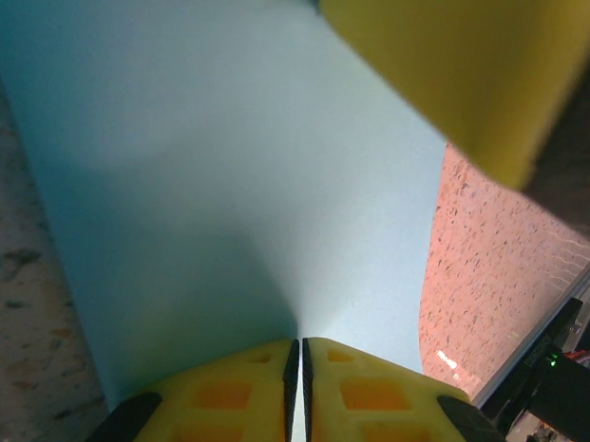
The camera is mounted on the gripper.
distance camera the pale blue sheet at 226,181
Approximately 6.3 cm.
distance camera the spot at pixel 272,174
Approximately 6.9 cm.
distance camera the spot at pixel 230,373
Approximately 7.1 cm.
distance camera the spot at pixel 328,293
Approximately 9.5 cm.
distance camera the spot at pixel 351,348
Approximately 8.1 cm.
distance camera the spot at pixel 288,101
Approximately 6.5 cm.
